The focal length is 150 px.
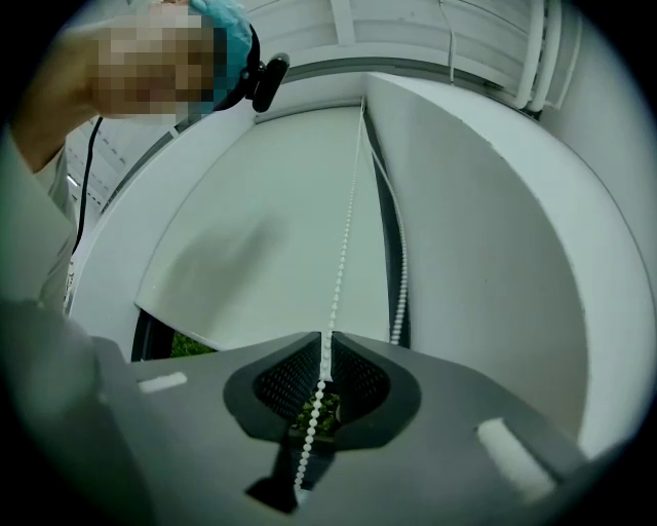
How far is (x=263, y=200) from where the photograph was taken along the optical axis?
0.364 meters

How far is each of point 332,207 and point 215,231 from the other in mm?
305

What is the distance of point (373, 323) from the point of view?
21.2 cm

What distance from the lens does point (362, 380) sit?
0.220ft

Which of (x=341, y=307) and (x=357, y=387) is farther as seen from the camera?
(x=341, y=307)

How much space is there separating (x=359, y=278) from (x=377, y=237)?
8.5cm

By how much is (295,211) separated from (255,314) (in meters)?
0.226

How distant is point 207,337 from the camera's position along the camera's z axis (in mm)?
225

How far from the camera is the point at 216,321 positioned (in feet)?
0.783

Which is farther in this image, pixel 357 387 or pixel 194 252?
pixel 194 252

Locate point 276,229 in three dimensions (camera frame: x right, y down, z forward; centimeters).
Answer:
(-11.2, -6.4, 31.3)

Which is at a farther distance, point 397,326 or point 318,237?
point 318,237

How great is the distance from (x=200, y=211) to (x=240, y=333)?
1.411 ft

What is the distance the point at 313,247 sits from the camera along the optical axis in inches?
11.06

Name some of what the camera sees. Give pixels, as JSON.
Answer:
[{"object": "bead chain", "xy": [326, 358]}]

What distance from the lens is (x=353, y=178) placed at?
0.355 m

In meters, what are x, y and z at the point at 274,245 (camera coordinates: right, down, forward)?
(-0.110, -0.030, 0.295)

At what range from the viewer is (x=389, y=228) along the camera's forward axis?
278 millimetres
